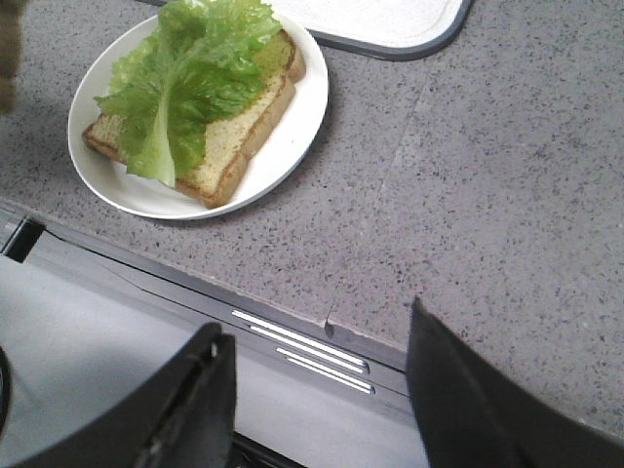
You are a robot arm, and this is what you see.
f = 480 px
> Figure out whether the bread @ [235, 140] lies left or right of the hand.
left
> What advance is still needed to bring the fingertips level with the bread @ [235, 140]?
about 8.3 in
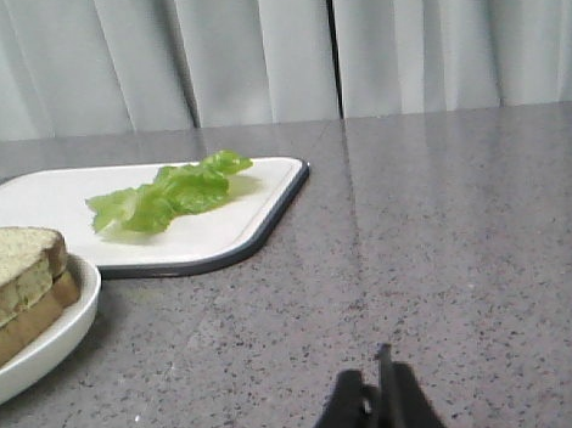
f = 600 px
> Figure out whether the thick bread slice @ [10, 339] lies left or right of the hand.
left
> What advance is still needed to bring the fingertips level with the thick bread slice @ [10, 339]?
about 6.8 in
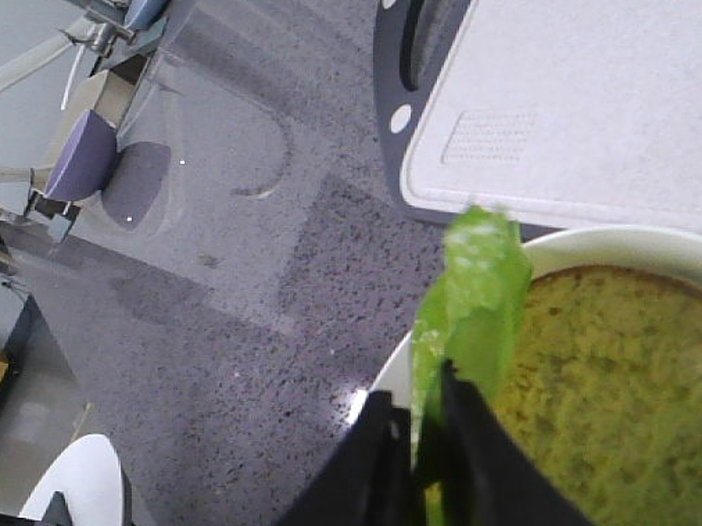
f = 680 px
> Figure out whether the bread @ [690, 423] lies left or right of the hand.
right
> What advance is still needed to bring the fingertips level with the bread @ [690, 423]?
about 1.1 in
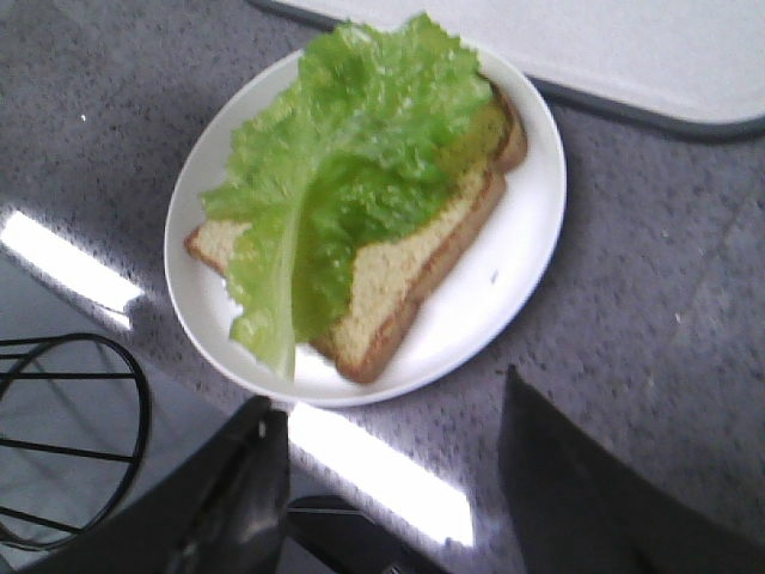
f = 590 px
> Figure out whether the lettuce @ [338, 170] lies left or right of the hand.
left
> What advance is still needed to bring the fingertips level with the bread @ [397, 274]?
about 4.8 in
